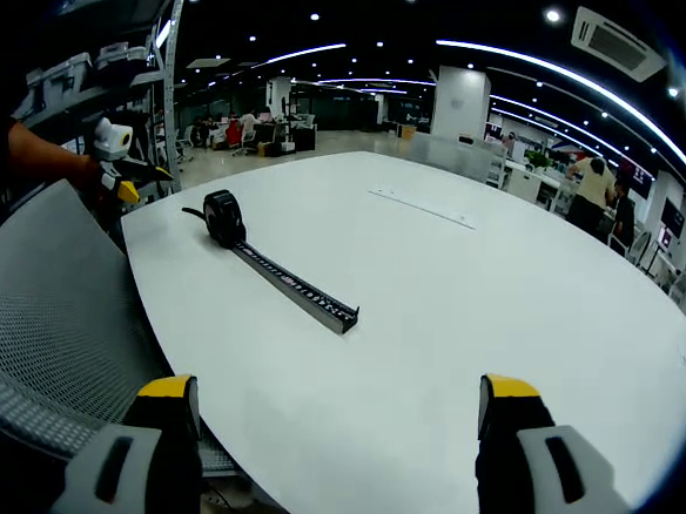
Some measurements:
How much distance separates the camera from the surface at <458, 210>, in inches? Digits only. Answer: 23.8
Estimate how far from the lens the surface at <378, 96> is. Measure in inches. Digits only. Answer: 218.0
In the actual world, the surface at <378, 96> is how far from the surface at <458, 210>, in inches? Digits only. Answer: 254.4
Distance of the surface at <269, 211> from the lens, in inches? Digits only. Answer: 20.1
how far behind the surface at <208, 262>, depth-wise, is the surface at <469, 78>, in inches? Digits only. Answer: 143.4
